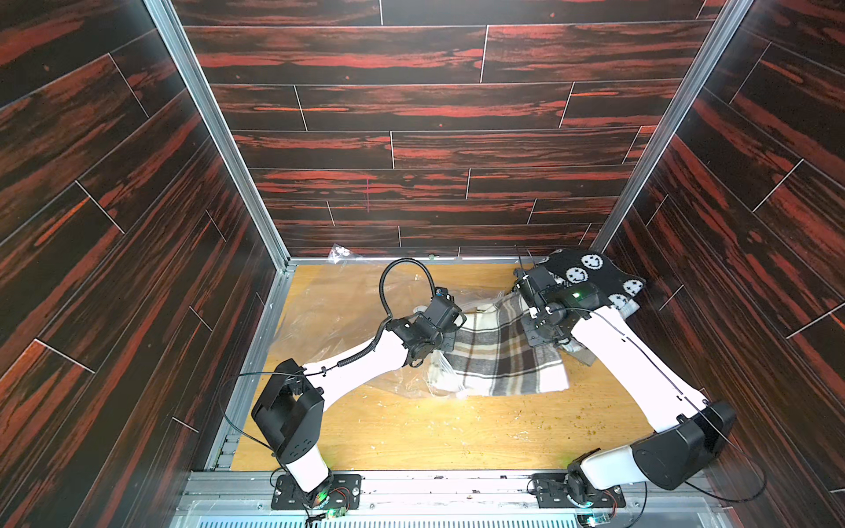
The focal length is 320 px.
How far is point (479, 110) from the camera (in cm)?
82.0
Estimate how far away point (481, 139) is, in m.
0.883
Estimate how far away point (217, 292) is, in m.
0.866
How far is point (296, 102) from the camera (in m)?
0.812
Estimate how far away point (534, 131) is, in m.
0.871
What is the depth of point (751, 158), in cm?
64.2
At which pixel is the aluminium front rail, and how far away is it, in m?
(387, 500), 0.744 m
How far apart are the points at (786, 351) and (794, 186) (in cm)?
29.7
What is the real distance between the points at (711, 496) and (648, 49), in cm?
88.5
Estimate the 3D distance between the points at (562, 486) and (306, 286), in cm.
96.3
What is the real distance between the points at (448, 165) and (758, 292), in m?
0.760
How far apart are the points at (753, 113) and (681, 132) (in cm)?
20.7
